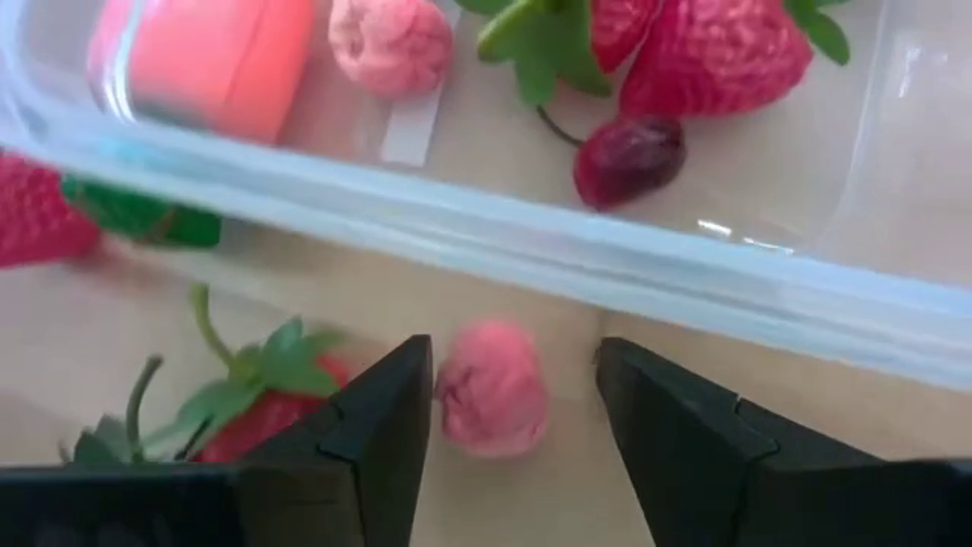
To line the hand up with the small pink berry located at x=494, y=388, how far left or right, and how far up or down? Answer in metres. left by 0.008 / down by 0.004
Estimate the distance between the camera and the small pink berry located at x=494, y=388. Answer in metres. 0.106
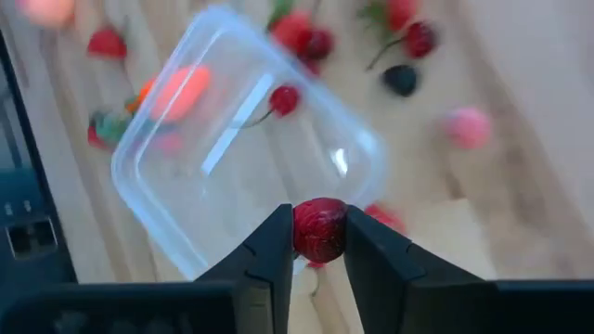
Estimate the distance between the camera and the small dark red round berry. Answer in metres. 0.091
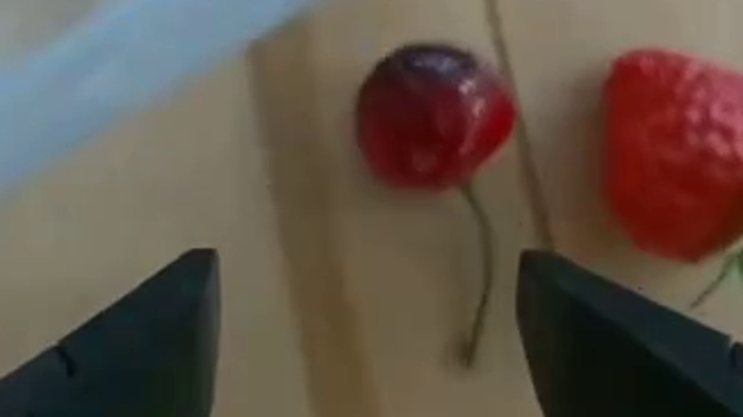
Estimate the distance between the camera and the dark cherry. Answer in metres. 0.119
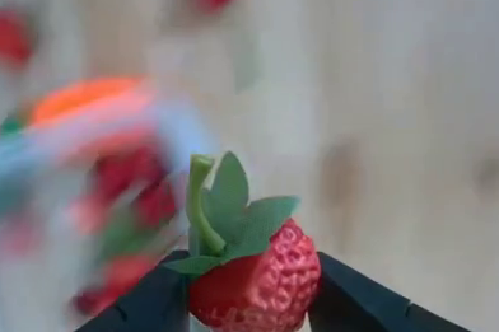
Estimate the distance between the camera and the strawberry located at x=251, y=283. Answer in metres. 0.085
